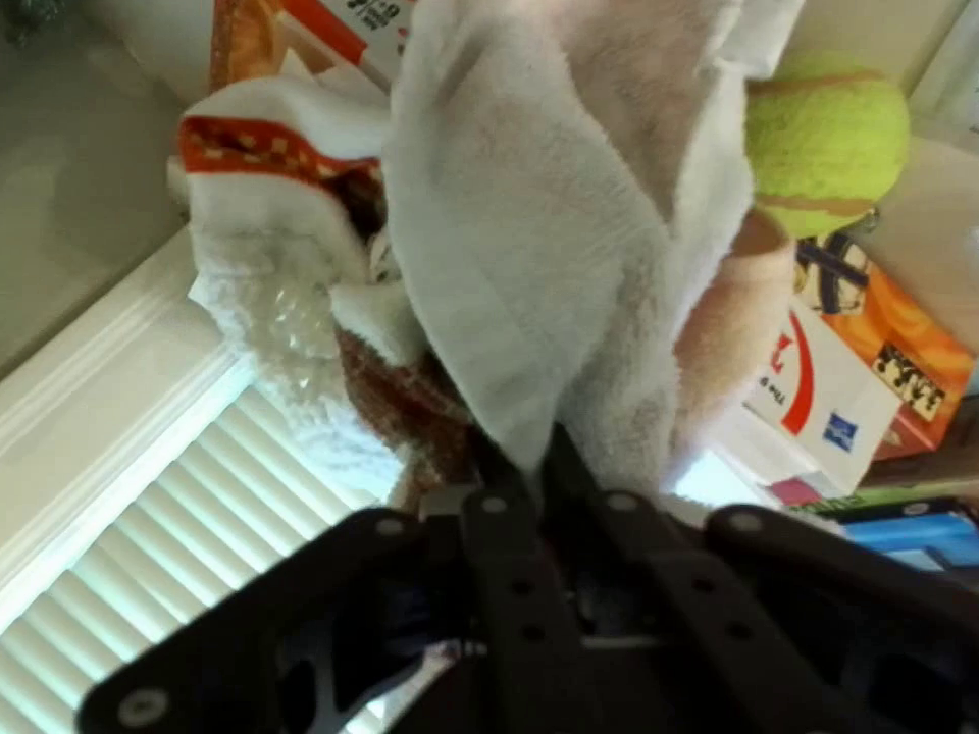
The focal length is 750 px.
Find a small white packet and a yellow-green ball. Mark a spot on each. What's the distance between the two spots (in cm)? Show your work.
Small white packet: pixel (973, 98), depth ≈ 24.4 cm
Yellow-green ball: pixel (827, 125), depth ≈ 23.2 cm
Difference across the image ≈ 5.6 cm
Depth difference = 24.4 - 23.2 = 1.2 cm
Distance = √(difference across the image² + depth difference²) = √(5.6² + 1.2²) = 5.7 cm
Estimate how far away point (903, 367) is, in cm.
29.6
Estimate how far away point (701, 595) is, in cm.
9.6
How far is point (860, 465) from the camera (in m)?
0.266
